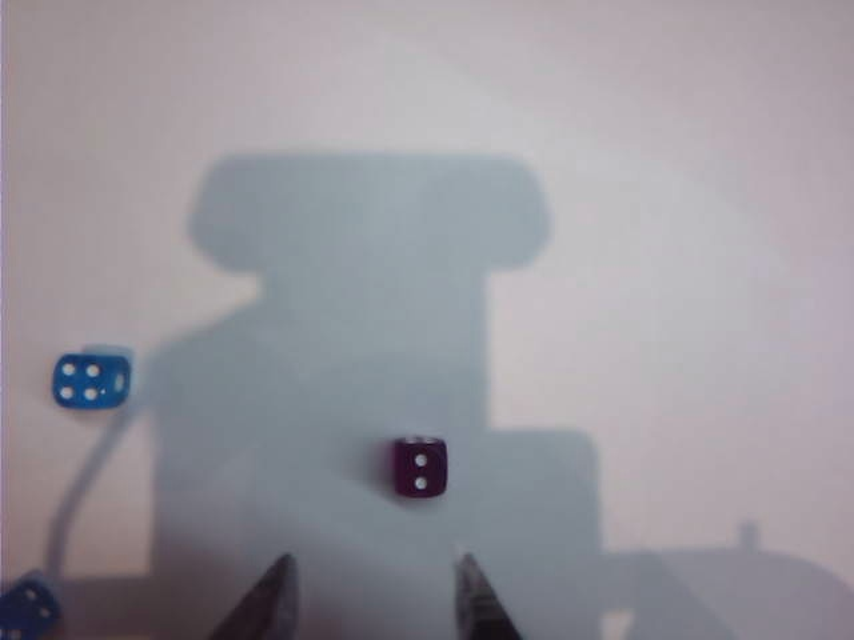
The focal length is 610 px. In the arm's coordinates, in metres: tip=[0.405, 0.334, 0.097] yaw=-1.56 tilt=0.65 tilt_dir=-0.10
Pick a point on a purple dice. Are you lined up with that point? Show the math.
Purple dice: pixel (419, 456)
Spot straight below the gripper: (381, 495)
Offset right in the image: about 0.008 m
Offset up in the image: about 0.010 m
Image right, in the arm's axes = (cos(yaw), sin(yaw)) = (cos(-1.56), sin(-1.56)) = (0.011, -1.000)
Image up, in the arm's axes = (-sin(yaw), cos(yaw)) = (1.000, 0.011)
Move = offset right * image right + offset up * image up = 0.008 * (0.011, -1.000) + 0.010 * (1.000, 0.011) = (0.010, -0.008) m
New position = tip + move = (0.405, 0.334) + (0.010, -0.008) = (0.415, 0.326) m
Length of the move = sqrt(0.010^2 + (-0.008)^2) = 0.013 m
Lined up (within 0.02 m)? 0.013 < 0.02, so yes
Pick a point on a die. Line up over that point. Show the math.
Die: pixel (90, 380)
Spot straight below the gripper: (381, 495)
Offset right in the image: about -0.061 m
Offset up in the image: about 0.026 m
Image right, in the arm's axes = (cos(yaw), sin(yaw)) = (cos(-1.56), sin(-1.56)) = (0.011, -1.000)
Image up, in the arm's axes = (-sin(yaw), cos(yaw)) = (1.000, 0.011)
Move = offset right * image right + offset up * image up = -0.061 * (0.011, -1.000) + 0.026 * (1.000, 0.011) = (0.025, 0.061) m
New position = tip + move = (0.405, 0.334) + (0.025, 0.061) = (0.430, 0.395) m
Length of the move = sqrt(0.025^2 + 0.061^2) = 0.066 m
Lined up before the move (within 0.02 m)? 0.066 >= 0.02, so no
